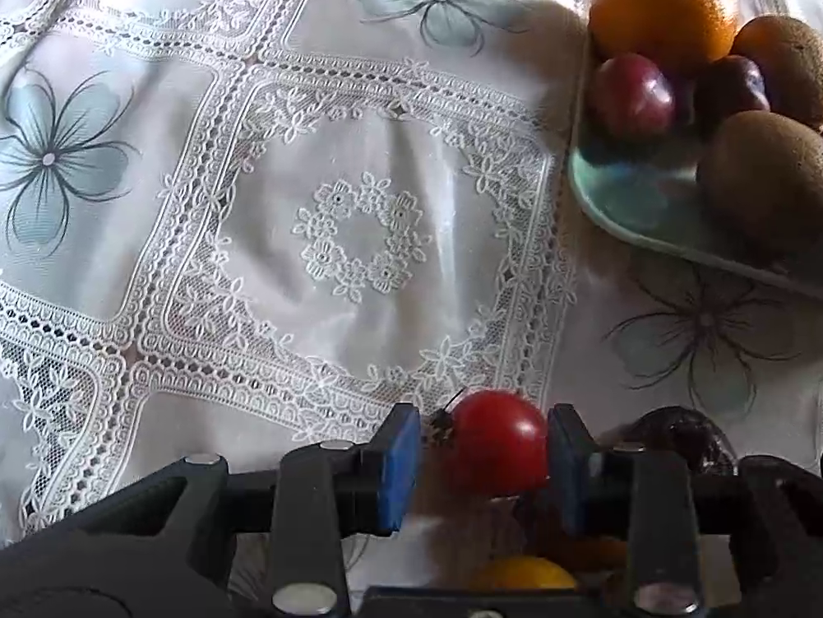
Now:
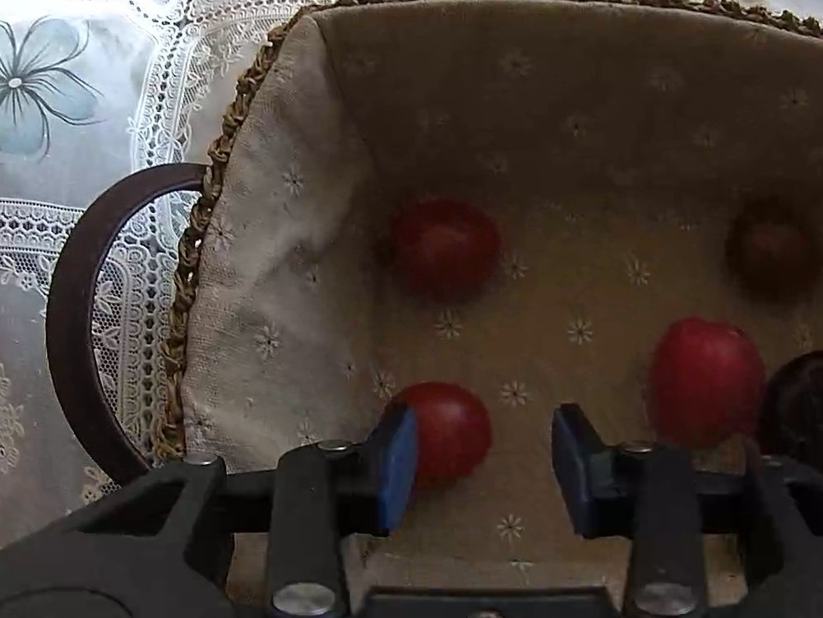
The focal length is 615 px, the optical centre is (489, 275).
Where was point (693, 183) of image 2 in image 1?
out of view
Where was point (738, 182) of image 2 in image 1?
out of view
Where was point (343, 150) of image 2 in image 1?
out of view
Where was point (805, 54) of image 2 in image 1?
out of view
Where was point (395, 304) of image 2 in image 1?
out of view
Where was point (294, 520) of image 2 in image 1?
on the gripper
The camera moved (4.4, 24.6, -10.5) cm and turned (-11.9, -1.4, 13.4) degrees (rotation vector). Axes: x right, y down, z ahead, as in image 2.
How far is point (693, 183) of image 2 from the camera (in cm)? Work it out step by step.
In image 1: out of view, so can't triangulate
Estimated depth ≈ 21.7 cm
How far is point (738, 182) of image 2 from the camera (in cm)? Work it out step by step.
In image 1: out of view, so can't triangulate
Estimated depth ≈ 21.5 cm
